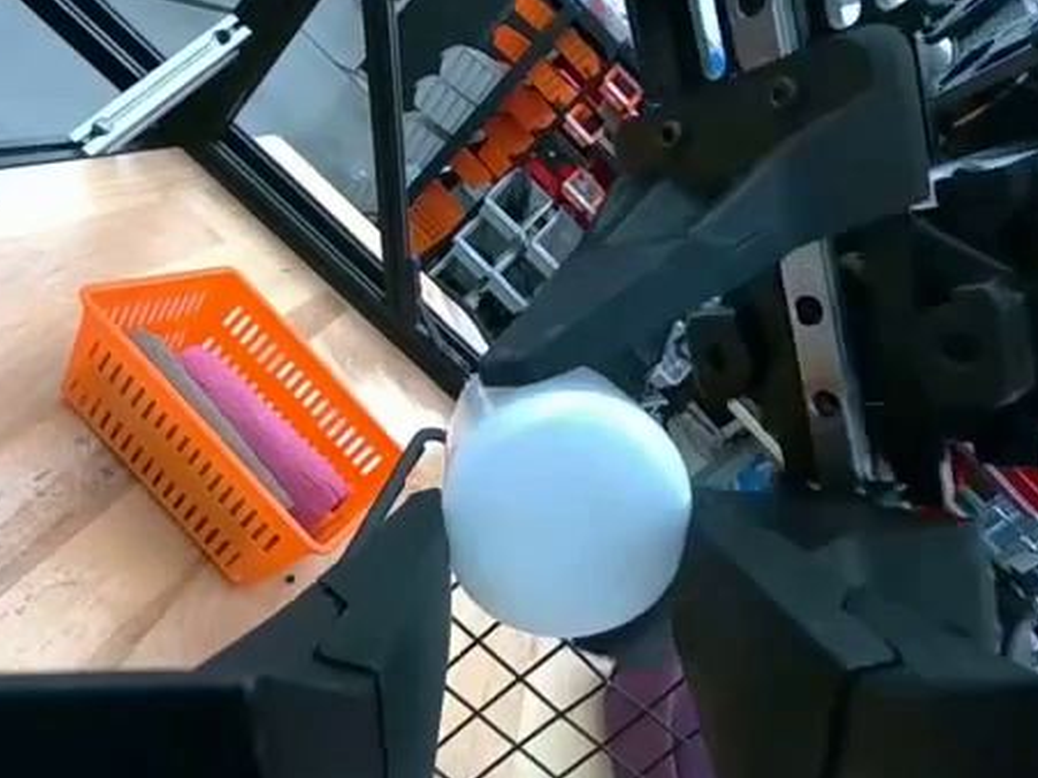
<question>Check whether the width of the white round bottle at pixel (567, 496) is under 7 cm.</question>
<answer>Yes.</answer>
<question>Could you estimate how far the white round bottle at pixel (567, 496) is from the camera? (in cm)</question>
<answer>About 9.4 cm.</answer>
